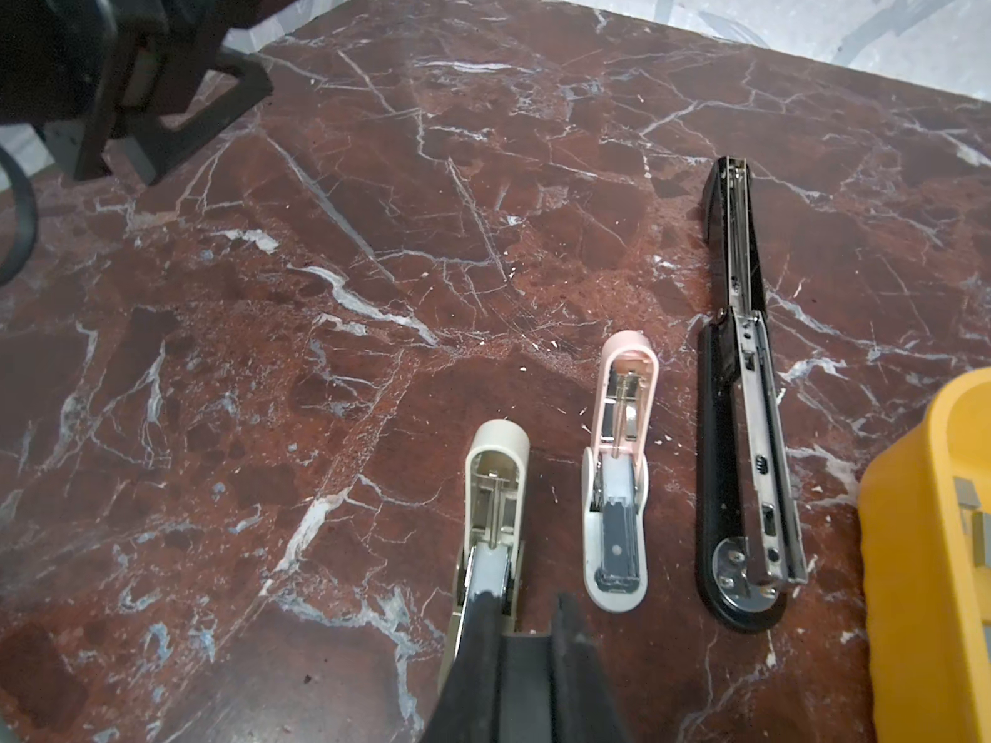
**Question:** Which way in the image would the beige stapler at pixel column 493, row 506 need to slide to cover the black stapler at pixel column 741, row 448, left or right?
**Answer:** right

**Question:** Which is nearer the right edge of the frame, the beige stapler at pixel column 493, row 506 or the black stapler at pixel column 741, row 448?
**Answer:** the black stapler

